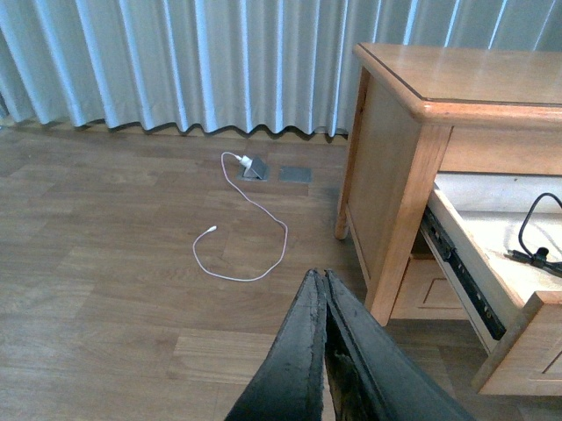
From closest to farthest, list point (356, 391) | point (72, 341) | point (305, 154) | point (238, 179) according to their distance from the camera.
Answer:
point (356, 391) → point (72, 341) → point (238, 179) → point (305, 154)

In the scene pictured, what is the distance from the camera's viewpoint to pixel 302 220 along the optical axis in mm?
1078

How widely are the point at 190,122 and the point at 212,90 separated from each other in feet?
0.599

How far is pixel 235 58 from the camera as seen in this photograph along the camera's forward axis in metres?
1.415

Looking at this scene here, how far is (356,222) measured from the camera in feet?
2.636

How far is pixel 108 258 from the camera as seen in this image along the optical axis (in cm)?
92.3

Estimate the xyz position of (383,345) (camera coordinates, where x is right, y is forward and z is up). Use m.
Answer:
(0.021, 0.070, -0.026)

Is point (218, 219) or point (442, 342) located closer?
point (442, 342)

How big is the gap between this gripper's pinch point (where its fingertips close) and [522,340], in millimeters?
298

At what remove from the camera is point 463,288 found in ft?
1.319

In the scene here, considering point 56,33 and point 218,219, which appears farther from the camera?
point 56,33

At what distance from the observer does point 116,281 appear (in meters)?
0.856

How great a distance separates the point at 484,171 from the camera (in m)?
0.456

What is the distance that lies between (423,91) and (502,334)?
28.1cm

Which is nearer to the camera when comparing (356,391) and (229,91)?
(356,391)

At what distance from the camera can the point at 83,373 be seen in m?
0.657

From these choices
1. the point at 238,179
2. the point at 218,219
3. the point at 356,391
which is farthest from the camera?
the point at 238,179

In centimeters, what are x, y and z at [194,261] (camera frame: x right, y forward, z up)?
(-22.6, 92.1, -12.2)

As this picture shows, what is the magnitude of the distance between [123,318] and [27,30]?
1.305 metres

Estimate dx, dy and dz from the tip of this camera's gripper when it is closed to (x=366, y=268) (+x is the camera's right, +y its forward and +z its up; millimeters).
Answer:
(162, 596, -85)

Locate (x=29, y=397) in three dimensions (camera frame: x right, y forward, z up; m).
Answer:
(-0.446, 0.617, -0.324)

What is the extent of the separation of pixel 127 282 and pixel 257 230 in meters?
0.377

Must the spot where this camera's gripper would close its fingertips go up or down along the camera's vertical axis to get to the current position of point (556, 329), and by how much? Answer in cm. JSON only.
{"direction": "down", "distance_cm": 7.4}

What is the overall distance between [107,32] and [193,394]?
136.7cm

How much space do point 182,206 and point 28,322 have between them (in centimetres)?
51.2

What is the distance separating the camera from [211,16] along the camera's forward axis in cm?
131.9

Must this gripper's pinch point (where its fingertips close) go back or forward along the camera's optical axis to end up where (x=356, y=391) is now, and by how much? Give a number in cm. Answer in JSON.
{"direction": "back", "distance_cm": 3.8}
